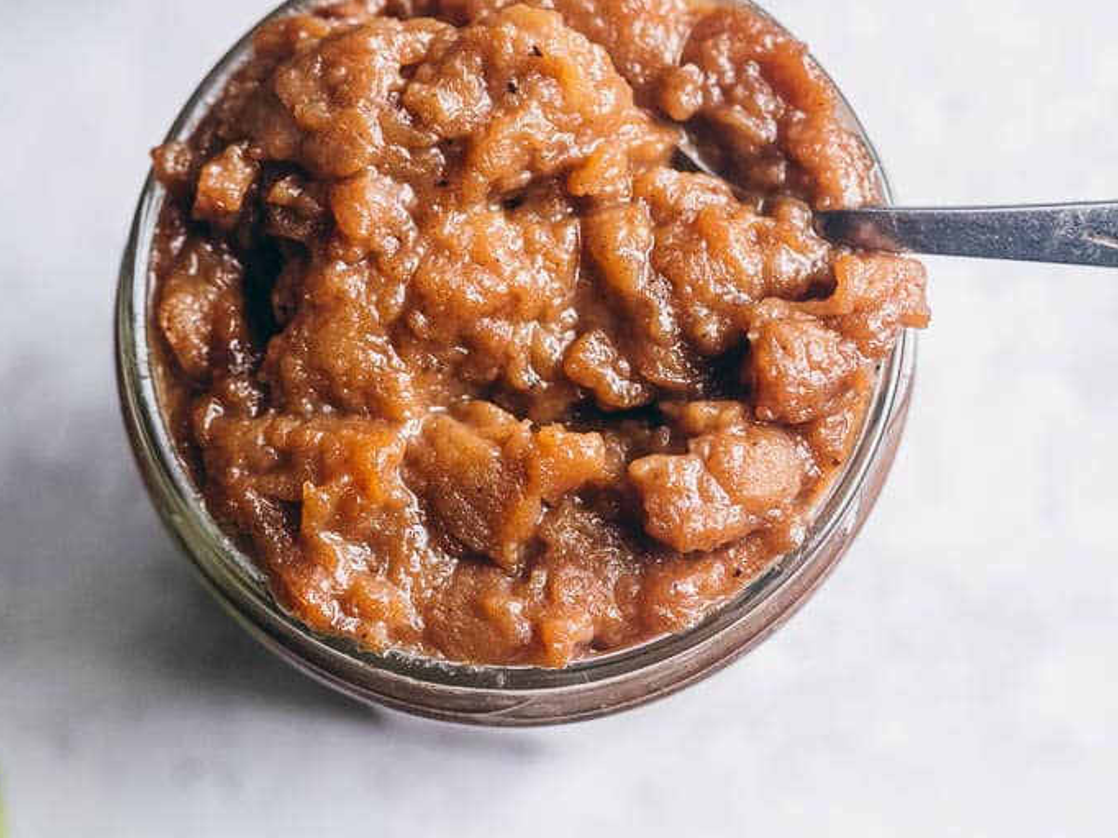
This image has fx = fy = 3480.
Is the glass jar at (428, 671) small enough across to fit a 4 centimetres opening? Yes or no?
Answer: no
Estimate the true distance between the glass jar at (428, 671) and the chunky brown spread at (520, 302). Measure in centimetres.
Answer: 4.0
